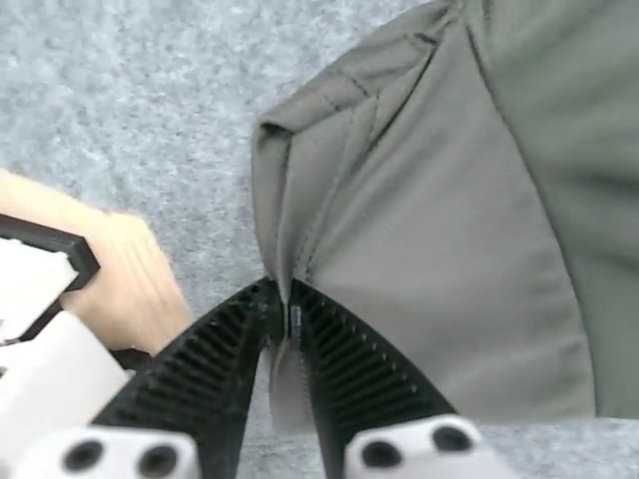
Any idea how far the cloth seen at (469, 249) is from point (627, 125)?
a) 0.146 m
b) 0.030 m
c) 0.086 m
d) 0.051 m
d) 0.051 m

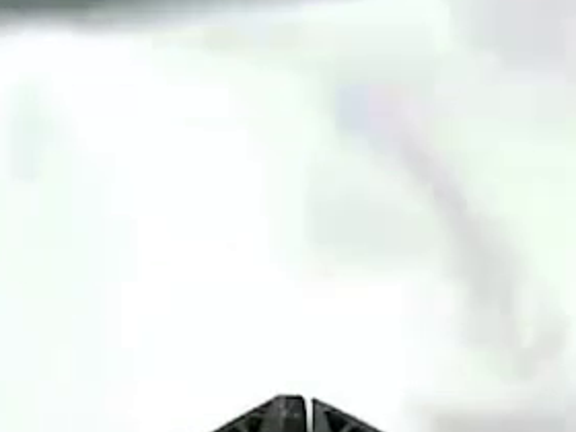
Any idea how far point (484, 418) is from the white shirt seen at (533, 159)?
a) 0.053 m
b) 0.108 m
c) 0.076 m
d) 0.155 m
a) 0.053 m

